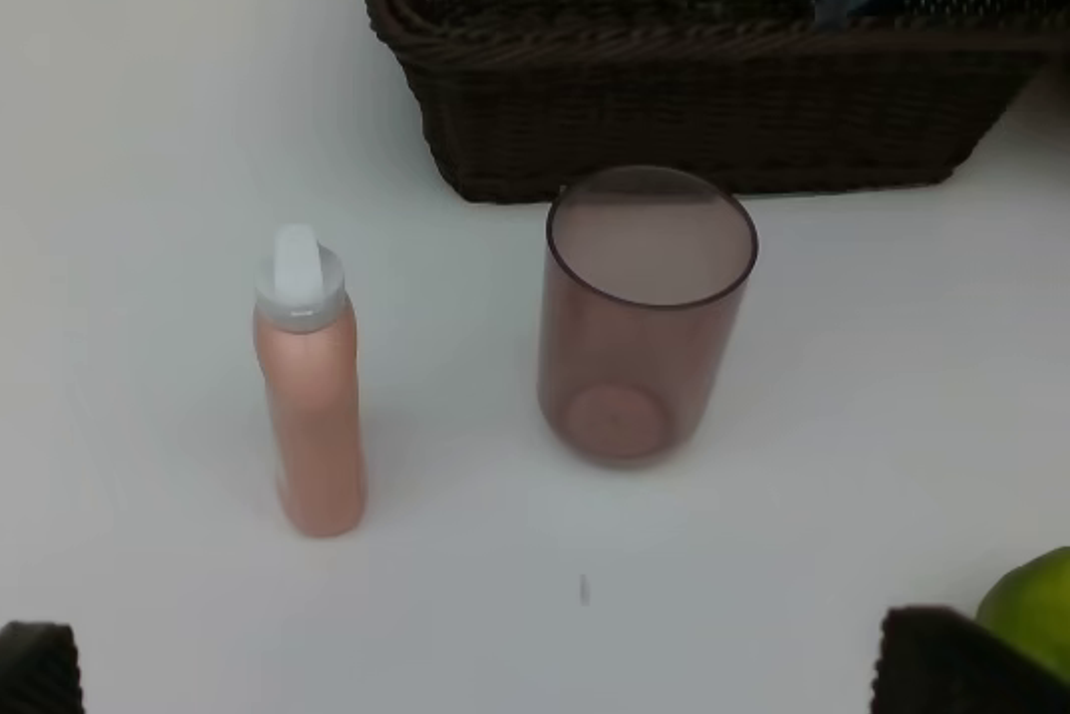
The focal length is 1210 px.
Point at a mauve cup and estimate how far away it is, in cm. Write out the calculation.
Location: (652, 250)
Opposite edges: (640, 461), (656, 168)
Size in the image = √((656 - 640)² + (461 - 168)²) = 293 px
Physical size ≈ 10.7 cm
Distance from the camera = focal length · physical size / size in the image = 1210 · 10.7 / 293 = 44.2 cm
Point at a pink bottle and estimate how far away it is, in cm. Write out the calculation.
Location: (305, 326)
Opposite edges: (266, 383), (355, 378)
Size in the image = √((355 - 266)² + (383 - 378)²) = 89 px
Physical size ≈ 2.9 cm
Distance from the camera = focal length · physical size / size in the image = 1210 · 2.9 / 89 = 39.4 cm
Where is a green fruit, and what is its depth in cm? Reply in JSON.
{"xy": [1023, 609], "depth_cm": 36.6}
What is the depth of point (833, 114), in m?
0.508
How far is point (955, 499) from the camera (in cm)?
45.1
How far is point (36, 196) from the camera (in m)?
0.559
